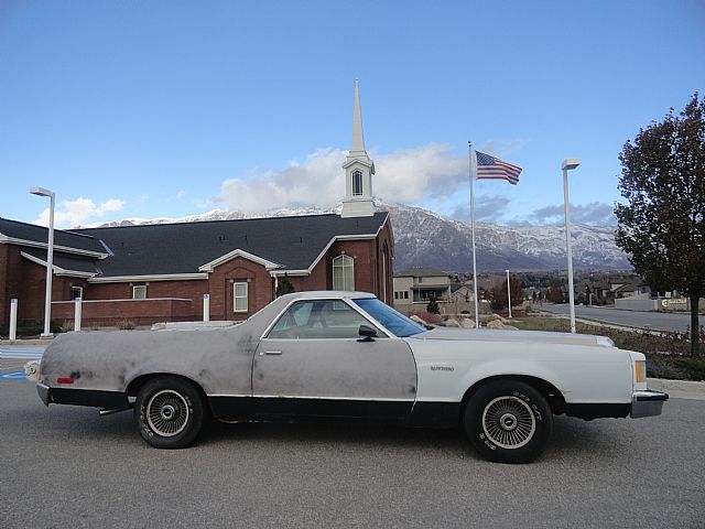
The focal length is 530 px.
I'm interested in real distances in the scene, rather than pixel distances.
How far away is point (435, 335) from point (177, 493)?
2.66 metres

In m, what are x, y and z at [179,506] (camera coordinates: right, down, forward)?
(-1.26, 1.75, 3.85)

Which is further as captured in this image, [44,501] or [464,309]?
[464,309]

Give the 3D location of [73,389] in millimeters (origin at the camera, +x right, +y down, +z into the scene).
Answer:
(-2906, 1301, 5535)

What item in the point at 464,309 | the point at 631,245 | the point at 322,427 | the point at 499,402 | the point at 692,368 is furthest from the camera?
the point at 464,309

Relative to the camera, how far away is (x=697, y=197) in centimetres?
1122

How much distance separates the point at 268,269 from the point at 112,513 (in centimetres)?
2475

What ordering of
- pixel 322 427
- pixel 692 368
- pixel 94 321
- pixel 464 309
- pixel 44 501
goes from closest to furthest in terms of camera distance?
pixel 44 501
pixel 322 427
pixel 692 368
pixel 94 321
pixel 464 309

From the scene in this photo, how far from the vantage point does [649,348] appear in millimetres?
13594

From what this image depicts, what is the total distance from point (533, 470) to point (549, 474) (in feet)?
0.46

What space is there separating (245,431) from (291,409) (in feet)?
4.05

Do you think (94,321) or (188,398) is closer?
(188,398)

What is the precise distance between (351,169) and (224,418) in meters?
32.3

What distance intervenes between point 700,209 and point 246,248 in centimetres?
2464

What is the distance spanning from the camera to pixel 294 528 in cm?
349

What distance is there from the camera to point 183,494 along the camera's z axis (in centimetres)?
408

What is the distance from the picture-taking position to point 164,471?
4625 mm

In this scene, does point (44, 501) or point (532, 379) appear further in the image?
point (532, 379)

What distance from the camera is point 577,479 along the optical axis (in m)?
4.35

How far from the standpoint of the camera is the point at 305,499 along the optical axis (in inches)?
156

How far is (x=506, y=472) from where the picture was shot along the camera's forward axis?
452cm

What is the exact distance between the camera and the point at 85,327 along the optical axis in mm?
26516

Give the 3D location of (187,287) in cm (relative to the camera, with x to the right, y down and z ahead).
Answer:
(-938, 129, 3028)
